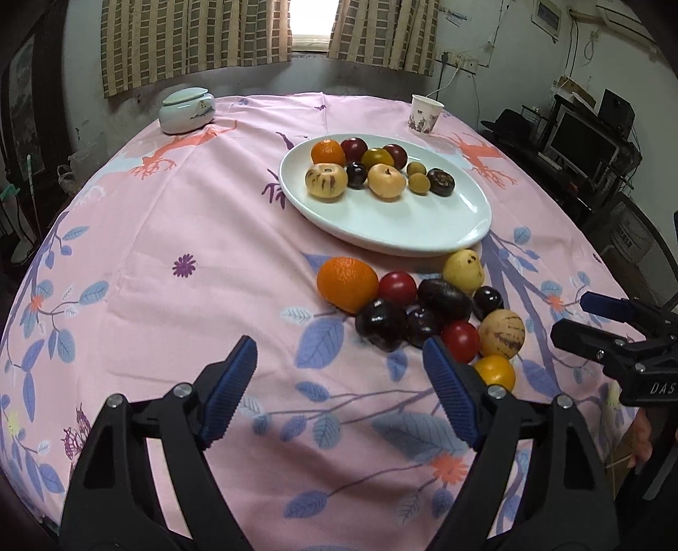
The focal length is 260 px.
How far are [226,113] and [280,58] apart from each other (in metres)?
0.575

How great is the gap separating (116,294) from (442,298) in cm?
28.3

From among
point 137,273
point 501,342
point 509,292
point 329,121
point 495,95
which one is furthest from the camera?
point 495,95

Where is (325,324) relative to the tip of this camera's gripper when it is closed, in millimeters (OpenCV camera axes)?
(-10, 6, 59)

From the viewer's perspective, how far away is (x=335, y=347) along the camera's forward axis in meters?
0.178

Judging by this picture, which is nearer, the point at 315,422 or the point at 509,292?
the point at 315,422

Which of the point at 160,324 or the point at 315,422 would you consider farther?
the point at 160,324

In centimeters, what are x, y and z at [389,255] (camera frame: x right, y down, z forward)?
(4.7, -1.3, 24.1)

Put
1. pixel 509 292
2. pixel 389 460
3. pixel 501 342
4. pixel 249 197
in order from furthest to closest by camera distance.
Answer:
pixel 249 197 > pixel 509 292 > pixel 501 342 > pixel 389 460

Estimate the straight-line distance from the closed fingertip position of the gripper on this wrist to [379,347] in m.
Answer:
0.051

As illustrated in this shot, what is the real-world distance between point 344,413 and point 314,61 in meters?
1.244

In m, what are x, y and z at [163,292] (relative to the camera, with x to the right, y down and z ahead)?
(-0.151, 0.020, 0.188)

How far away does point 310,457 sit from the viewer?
0.406ft

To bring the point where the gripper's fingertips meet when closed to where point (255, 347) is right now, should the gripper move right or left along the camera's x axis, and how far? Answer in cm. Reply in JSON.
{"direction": "left", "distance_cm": 3.9}

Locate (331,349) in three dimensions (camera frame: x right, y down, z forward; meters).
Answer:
(-0.006, 0.056, 0.177)

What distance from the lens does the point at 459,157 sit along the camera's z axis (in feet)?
1.385

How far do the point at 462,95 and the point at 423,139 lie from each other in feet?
3.214

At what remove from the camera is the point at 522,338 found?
15.2cm

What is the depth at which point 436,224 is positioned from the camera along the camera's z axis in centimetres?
27.7

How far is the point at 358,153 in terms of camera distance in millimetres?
319

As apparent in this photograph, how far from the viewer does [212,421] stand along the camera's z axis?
2.52 inches

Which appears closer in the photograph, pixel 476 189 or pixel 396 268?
pixel 396 268

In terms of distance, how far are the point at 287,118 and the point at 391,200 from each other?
1.120 feet

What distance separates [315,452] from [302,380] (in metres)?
0.049

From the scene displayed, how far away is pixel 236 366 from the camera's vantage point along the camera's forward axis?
0.091 meters

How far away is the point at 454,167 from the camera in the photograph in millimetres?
336

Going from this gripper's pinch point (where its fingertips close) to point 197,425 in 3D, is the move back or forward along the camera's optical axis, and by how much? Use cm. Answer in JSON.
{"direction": "back", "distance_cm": 7.1}
